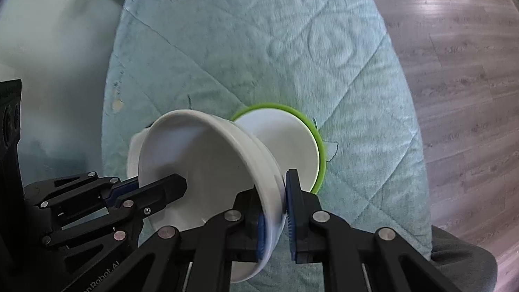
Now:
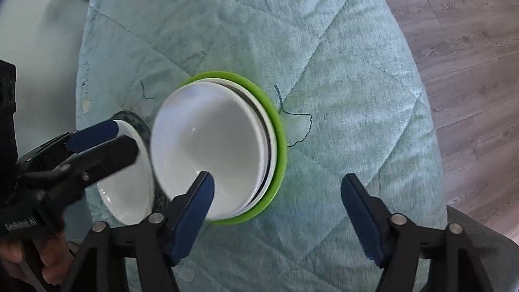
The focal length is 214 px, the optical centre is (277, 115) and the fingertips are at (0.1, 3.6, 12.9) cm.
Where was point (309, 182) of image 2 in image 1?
[331, 191]
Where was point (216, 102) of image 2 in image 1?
[285, 126]
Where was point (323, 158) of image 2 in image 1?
[343, 174]
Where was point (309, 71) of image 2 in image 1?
[339, 110]
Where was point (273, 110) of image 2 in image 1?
[318, 136]
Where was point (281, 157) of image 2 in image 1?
[321, 171]
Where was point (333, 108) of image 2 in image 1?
[354, 140]
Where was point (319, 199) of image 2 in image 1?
[338, 205]
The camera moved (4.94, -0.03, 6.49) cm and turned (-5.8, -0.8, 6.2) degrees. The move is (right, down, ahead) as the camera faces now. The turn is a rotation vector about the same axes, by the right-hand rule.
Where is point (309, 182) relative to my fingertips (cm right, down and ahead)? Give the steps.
Same point in image 1: (331, 191)
Lens distortion: too large to triangulate
Depth ~ 18.8 cm
Right of the camera ~ 2.9 cm
Down from the camera ~ 6.1 cm
Offset = (right, down, depth) - fingertips = (2.9, 6.1, 18.8) - (0.1, 3.6, 12.9) = (2.8, 2.5, 5.9) cm
If I closed now, would that point be between the fingertips? no
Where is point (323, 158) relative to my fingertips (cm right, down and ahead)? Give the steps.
Same point in image 1: (343, 174)
Lens distortion: too large to triangulate
Depth ~ 18.6 cm
Right of the camera = (x - centre x) * depth / focal length = (323 - 277) * 18.6 / 214 = 4.0 cm
Down from the camera = (y - centre y) * depth / focal length = (158 - 115) * 18.6 / 214 = 3.7 cm
Offset = (right, down, depth) - fingertips = (4.0, 3.7, 18.6) - (0.1, 3.6, 12.9) = (3.9, 0.1, 5.7) cm
If I closed now, would that point be between the fingertips? no
